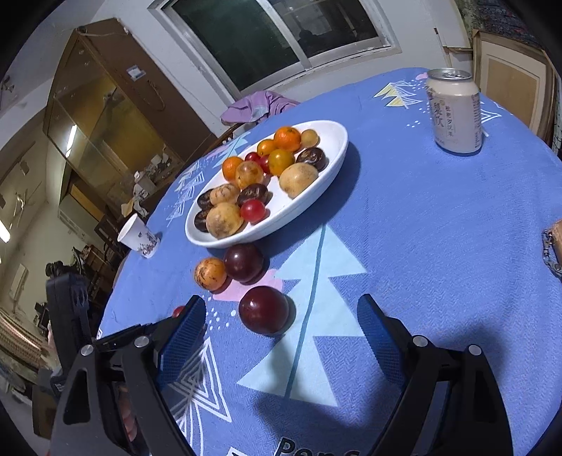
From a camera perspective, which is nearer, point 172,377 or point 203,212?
point 172,377

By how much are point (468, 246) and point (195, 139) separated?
150.0 cm

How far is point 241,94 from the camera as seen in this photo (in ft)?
4.167

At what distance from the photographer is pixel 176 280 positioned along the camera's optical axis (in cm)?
29.6

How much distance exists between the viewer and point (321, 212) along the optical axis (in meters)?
0.226

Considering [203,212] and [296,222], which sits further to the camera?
[203,212]

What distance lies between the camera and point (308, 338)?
152mm

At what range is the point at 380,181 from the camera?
8.22 inches

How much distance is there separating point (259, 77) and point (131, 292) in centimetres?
146.9

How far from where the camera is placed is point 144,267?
0.397 meters

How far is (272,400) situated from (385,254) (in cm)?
14.5

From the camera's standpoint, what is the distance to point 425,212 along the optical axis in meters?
0.160

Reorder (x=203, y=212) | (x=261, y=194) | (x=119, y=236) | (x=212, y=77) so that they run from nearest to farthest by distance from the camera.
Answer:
(x=261, y=194), (x=203, y=212), (x=119, y=236), (x=212, y=77)

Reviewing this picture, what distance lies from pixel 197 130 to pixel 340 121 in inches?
50.55

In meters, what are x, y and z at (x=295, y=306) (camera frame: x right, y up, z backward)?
(0.011, -0.056, -0.175)

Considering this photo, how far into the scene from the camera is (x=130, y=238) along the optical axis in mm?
366

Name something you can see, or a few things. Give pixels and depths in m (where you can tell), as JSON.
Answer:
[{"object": "white oval dish", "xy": [337, 140]}, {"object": "drink can", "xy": [455, 111]}, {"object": "speckled orange fruit", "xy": [210, 274], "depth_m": 0.216}, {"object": "paper cup", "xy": [139, 237], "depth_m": 0.377}]

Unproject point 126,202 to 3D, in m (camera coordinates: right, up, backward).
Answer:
(-1.422, 0.336, -1.589)
